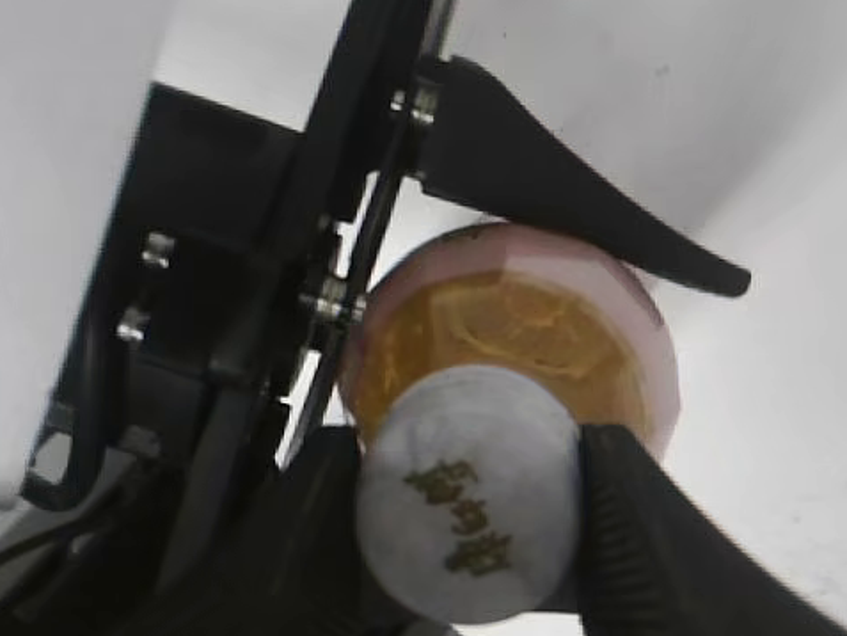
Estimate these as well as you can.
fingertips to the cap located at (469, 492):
16 millimetres
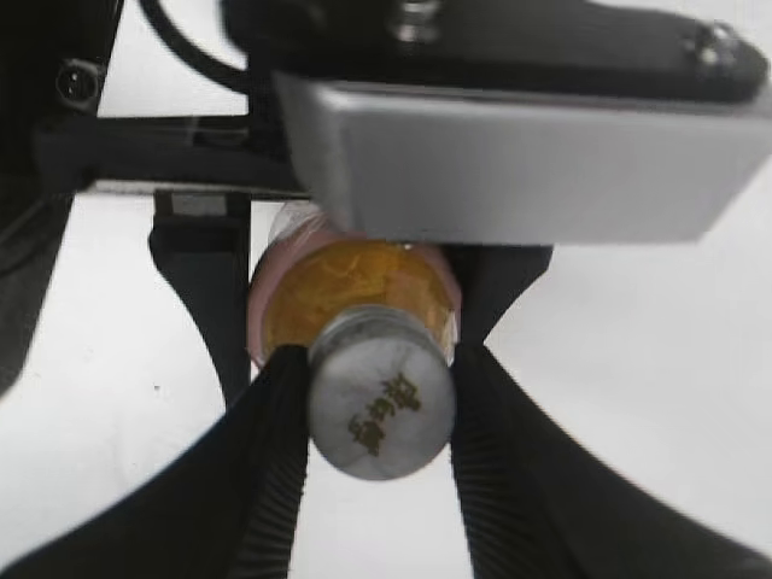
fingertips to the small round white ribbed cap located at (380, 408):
11 millimetres
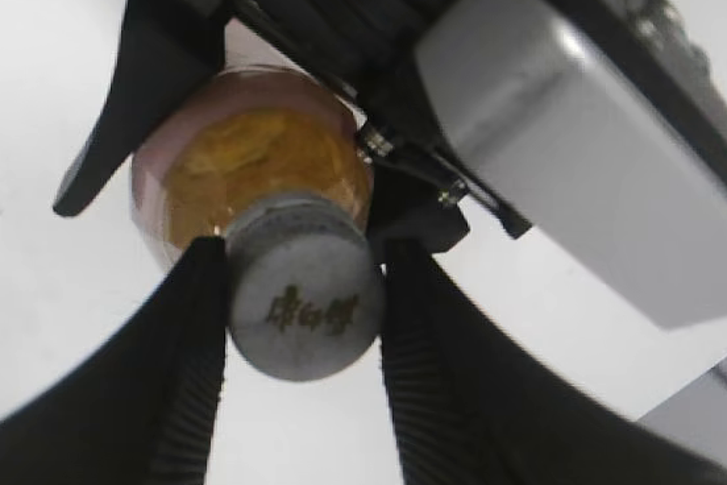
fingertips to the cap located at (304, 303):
6 millimetres
